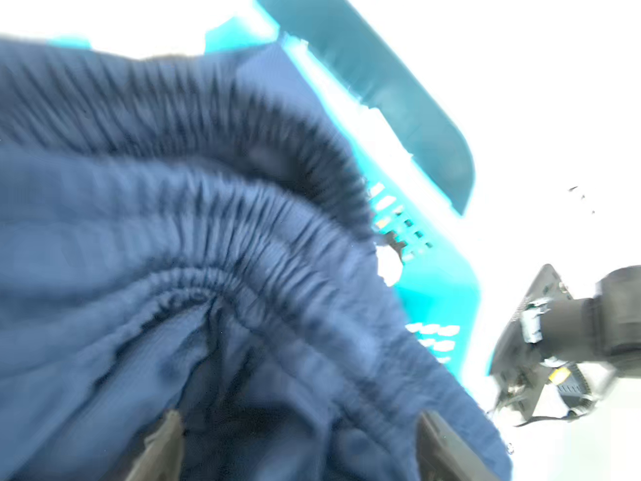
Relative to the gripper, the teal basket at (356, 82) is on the right.
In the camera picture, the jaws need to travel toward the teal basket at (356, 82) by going up.
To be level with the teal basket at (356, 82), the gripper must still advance 31.3 cm.
